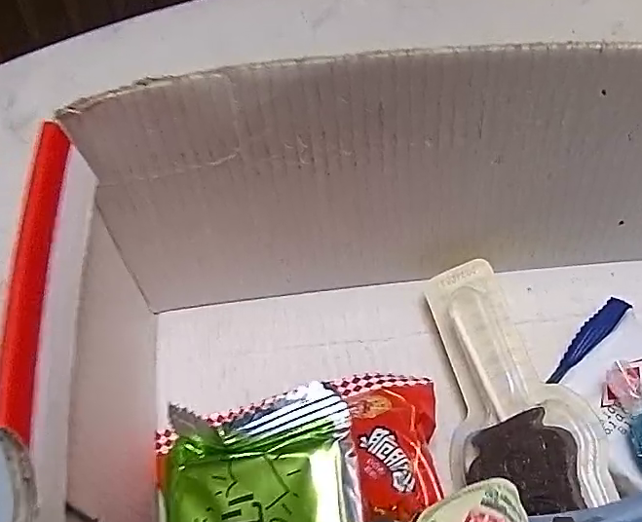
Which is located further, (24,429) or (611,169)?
(611,169)

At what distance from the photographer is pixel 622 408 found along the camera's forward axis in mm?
220

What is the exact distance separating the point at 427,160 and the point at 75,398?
0.13 metres

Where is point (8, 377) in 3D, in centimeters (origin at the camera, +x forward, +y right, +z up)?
(15.3, -7.2, -2.3)

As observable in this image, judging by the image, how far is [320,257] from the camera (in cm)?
26.2

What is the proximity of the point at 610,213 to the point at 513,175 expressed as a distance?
0.05 m

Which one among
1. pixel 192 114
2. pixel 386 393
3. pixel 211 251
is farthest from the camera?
pixel 211 251

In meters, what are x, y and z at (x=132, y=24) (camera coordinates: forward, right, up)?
(0.392, -0.110, 0.134)

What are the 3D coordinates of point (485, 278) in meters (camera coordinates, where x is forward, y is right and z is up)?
(0.255, 0.058, -0.006)

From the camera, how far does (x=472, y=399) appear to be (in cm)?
24.8

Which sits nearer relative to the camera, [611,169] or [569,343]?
[611,169]

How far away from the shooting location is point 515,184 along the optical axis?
23.6cm

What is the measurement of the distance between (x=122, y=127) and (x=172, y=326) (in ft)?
0.32

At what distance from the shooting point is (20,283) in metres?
0.17

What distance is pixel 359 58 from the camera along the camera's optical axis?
7.68 inches

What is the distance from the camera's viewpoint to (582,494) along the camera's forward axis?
20.8 cm

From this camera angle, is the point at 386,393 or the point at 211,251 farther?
the point at 211,251

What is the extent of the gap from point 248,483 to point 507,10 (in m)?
0.30

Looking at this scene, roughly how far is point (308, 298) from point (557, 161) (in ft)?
0.35

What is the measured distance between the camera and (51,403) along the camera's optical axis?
16.5 cm

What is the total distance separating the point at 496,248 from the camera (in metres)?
0.26

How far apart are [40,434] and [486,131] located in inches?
5.95

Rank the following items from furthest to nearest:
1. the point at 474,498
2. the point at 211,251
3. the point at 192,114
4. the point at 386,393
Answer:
1. the point at 211,251
2. the point at 386,393
3. the point at 192,114
4. the point at 474,498
